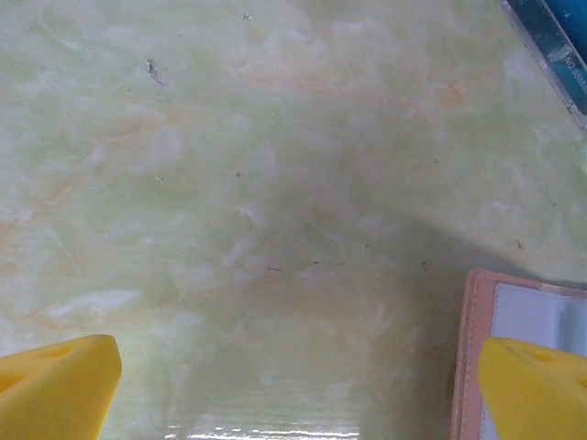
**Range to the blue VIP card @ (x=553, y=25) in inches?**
6.8

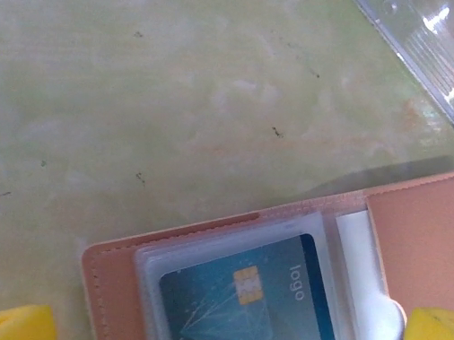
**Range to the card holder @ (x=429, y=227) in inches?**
6.0

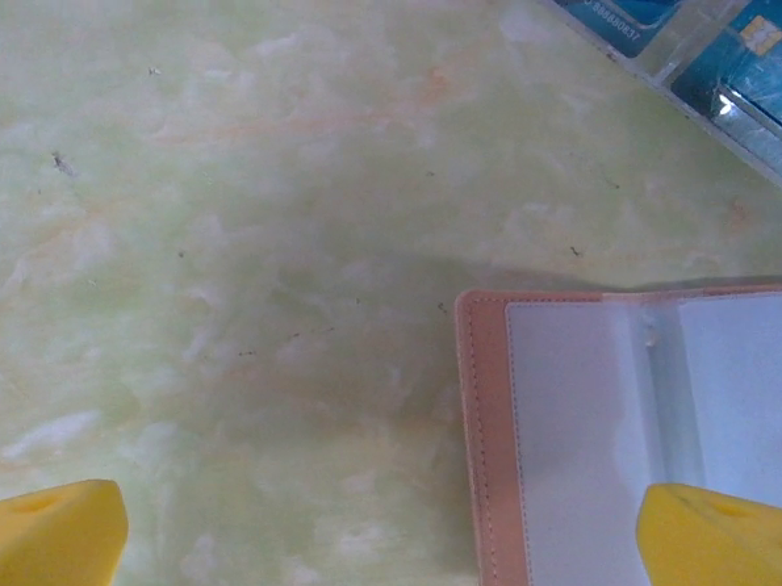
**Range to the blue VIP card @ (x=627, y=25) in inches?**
7.3

